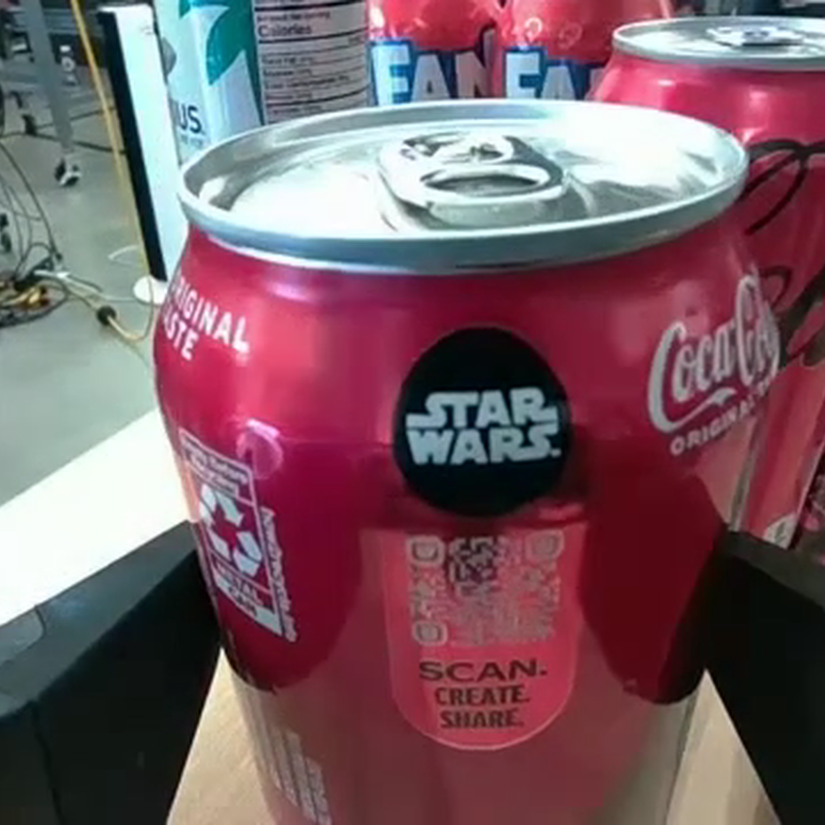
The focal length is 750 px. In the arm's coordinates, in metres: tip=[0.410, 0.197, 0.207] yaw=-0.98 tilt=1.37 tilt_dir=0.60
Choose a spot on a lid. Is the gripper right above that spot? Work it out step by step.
Lid: at (457, 184)
Going straight down, the gripper lands at: (458, 548)
Gap right in the picture ~ -0.001 m
Gap up in the picture ~ -0.015 m, ignoring height (the point only appears above the landing spot because of the viewpoint)
Picture right, in the arm's axes = (cos(yaw), sin(yaw)) = (cos(-0.98), sin(-0.98)) = (0.557, -0.830)
Picture up, in the arm's axes = (-sin(yaw), cos(yaw)) = (0.830, 0.557)
Move = gap right * picture right + gap up * picture up = -0.001 * (0.557, -0.830) + (-0.015) * (0.830, 0.557) = (-0.013, -0.008) m
Goal = tip + move = (0.410, 0.197) + (-0.013, -0.008) = (0.397, 0.189) m
Length of the move = sqrt((-0.013)**2 + (-0.008)**2) = 0.015 m
Lined up (within 0.02 m)? 0.015 < 0.02, so yes
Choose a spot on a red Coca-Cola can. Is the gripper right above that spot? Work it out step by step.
Red Coca-Cola can: at (466, 344)
Going straight down, the gripper lands at: (458, 548)
Gap right in the picture ~ -0.002 m
Gap up in the picture ~ -0.032 m, ignoring height (the point only appears above the landing spot because of the viewpoint)
Picture right, in the arm's axes = (cos(yaw), sin(yaw)) = (cos(-0.98), sin(-0.98)) = (0.557, -0.830)
Picture up, in the arm's axes = (-sin(yaw), cos(yaw)) = (0.830, 0.557)
Move = gap right * picture right + gap up * picture up = -0.002 * (0.557, -0.830) + (-0.032) * (0.830, 0.557) = (-0.028, -0.016) m
Goal = tip + move = (0.410, 0.197) + (-0.028, -0.016) = (0.382, 0.181) m
Length of the move = sqrt((-0.028)**2 + (-0.016)**2) = 0.032 m
Lined up (within 0.02 m)? 0.032 >= 0.02, so no
